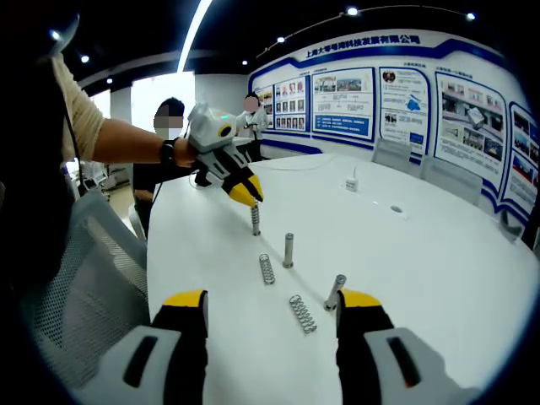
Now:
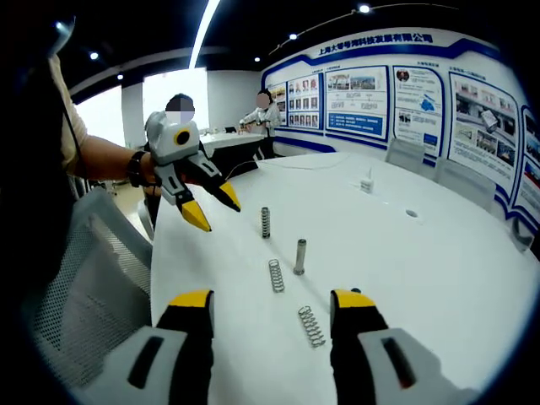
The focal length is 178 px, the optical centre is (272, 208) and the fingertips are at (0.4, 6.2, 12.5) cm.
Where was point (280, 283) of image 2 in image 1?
[271, 275]
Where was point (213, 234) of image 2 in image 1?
[205, 233]
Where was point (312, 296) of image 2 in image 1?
[301, 287]
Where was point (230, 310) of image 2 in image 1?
[224, 304]
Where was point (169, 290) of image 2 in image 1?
[164, 287]
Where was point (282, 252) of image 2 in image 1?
[271, 247]
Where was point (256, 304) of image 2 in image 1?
[249, 297]
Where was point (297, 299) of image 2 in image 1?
[287, 289]
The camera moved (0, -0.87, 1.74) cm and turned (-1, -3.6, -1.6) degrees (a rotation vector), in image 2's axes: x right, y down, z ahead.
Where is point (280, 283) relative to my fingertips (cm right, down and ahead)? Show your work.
Same point in image 1: (271, 275)
Lens distortion: too large to triangulate
Depth by eye ≈ 22.3 cm
Right of the camera ≈ 1.0 cm
Down from the camera ≈ 9.9 cm
From the fingertips = (right, down, depth) − fingertips = (1.0, 9.9, 22.3) − (0.4, 6.2, 12.5) = (0.6, 3.7, 9.8) cm
Between the fingers? no
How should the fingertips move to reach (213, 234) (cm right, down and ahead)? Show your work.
Same point in image 1: (205, 233)
Lens distortion: small
Corrected for the turn = (205, 233) rotated by (1, 3.6, 1.6) degrees = (217, 228)
Shift in y = 228 − 234 = -6 px, too small to triangulate
Depth by eye ≈ 32.9 cm
Right of the camera ≈ -11.6 cm
Down from the camera ≈ 5.1 cm
From the fingertips = (right, down, depth) − fingertips = (-11.6, 5.1, 32.9) − (0.4, 6.2, 12.5) = (-12.0, -1.1, 20.4) cm
Between the fingers? no
